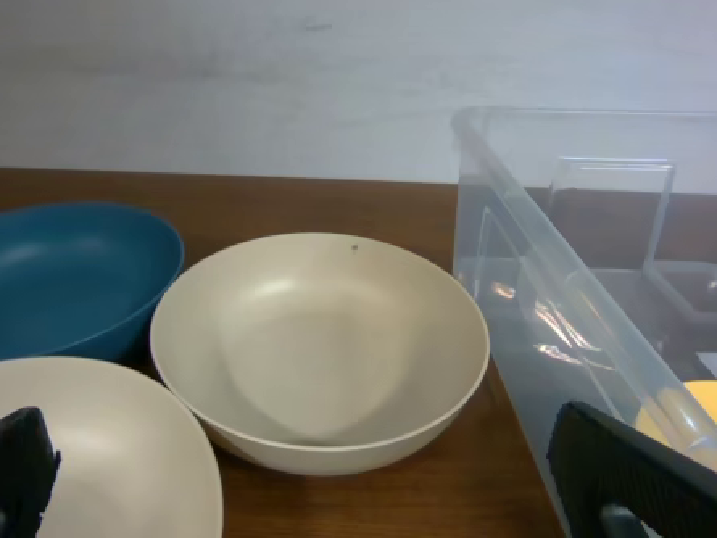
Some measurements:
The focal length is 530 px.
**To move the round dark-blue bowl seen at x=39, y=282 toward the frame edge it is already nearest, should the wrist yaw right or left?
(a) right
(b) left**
(a) right

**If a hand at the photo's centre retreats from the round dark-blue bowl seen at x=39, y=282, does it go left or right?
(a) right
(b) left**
(a) right

